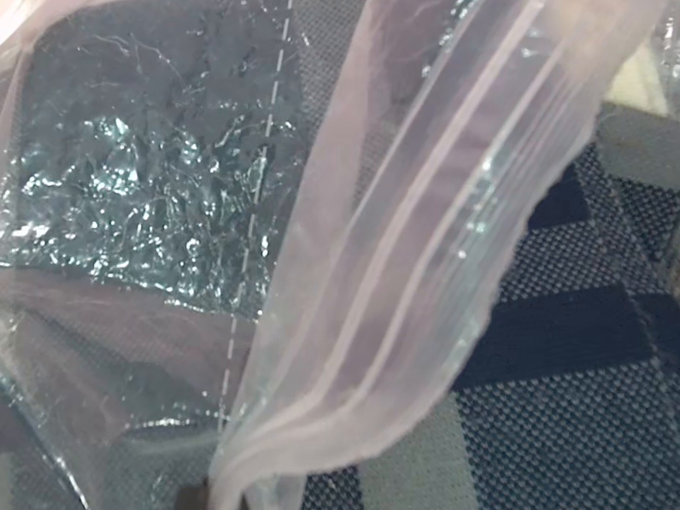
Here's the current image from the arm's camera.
measured depth of the spot at pixel (623, 155)	217 mm.
the scarf at (551, 481) distance from lens	182 mm.
depth of the spot at pixel (625, 444)	185 mm.
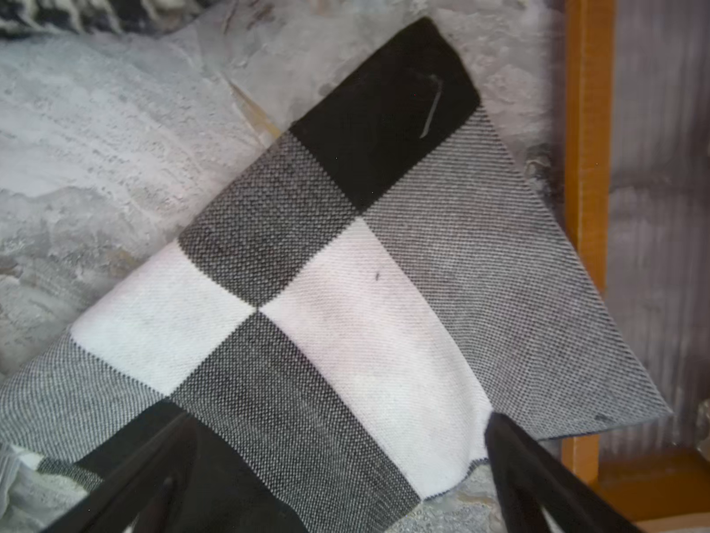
measured depth of the scarf at (327, 276)	170 mm.
the spot at pixel (42, 103) distance from lens	157 mm.
depth of the spot at pixel (76, 458)	175 mm.
